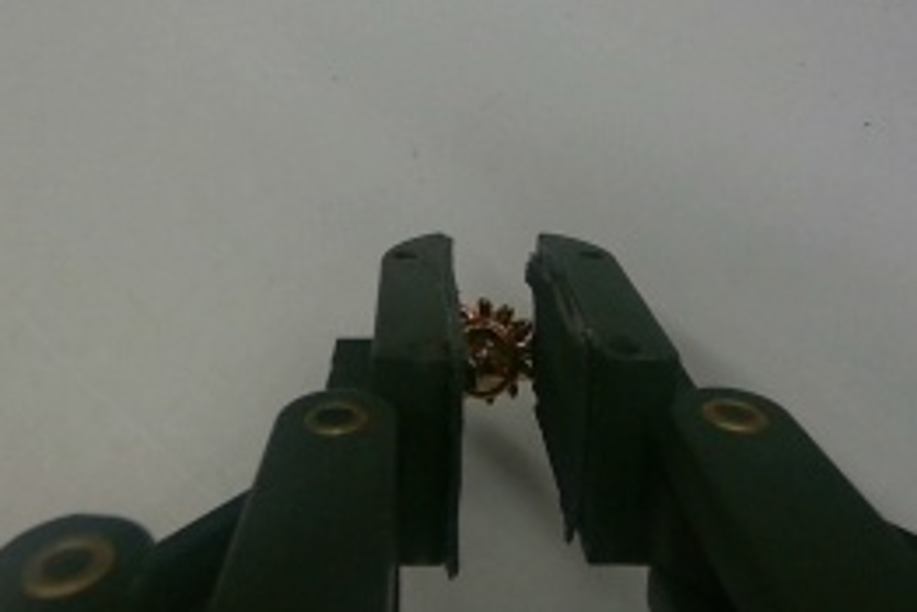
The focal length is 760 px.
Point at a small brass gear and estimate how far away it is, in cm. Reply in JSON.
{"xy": [491, 347], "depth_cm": 10.1}
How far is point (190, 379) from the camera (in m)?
0.14
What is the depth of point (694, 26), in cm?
16.3
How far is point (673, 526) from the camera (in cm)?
7.0
